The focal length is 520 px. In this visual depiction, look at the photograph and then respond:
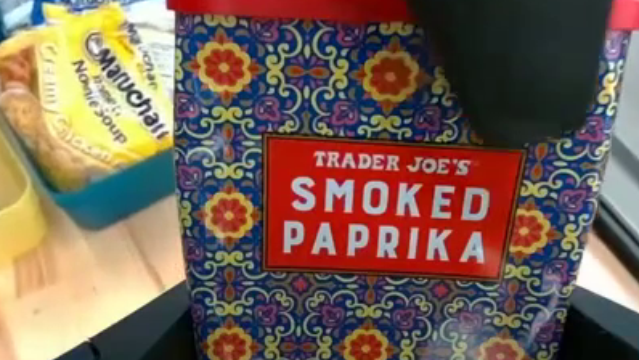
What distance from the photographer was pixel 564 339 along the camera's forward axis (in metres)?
0.088

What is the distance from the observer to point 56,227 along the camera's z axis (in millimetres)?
395

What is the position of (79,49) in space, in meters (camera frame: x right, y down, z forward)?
(-0.161, -0.087, 0.357)

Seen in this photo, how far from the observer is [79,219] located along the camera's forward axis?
37.7 centimetres

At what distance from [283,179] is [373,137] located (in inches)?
0.53

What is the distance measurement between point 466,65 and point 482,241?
28 mm

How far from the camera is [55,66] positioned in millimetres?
349

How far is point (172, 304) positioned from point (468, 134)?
0.055 metres

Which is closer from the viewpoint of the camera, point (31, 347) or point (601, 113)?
point (601, 113)

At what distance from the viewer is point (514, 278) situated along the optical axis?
7.5 cm

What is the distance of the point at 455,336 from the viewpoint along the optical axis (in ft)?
0.256

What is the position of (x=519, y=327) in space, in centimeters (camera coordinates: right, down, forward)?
(3.0, 2.2, 7.7)

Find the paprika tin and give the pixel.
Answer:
[376, 246]

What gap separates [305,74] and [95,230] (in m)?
0.374

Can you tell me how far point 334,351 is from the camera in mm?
80

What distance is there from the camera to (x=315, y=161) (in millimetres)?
71

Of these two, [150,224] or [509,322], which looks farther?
[150,224]

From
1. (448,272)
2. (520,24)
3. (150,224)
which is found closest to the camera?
(520,24)
